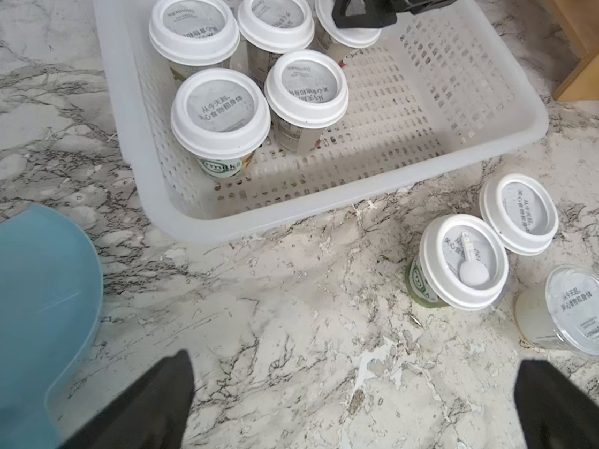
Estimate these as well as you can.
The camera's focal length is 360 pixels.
Horizontal move in the image needed to bring the white basket at 446,106 to the yogurt cup at 221,113: left.
In terms of distance from the viewer, the yogurt cup at 221,113 is, compared with the white basket at 446,106, closer.
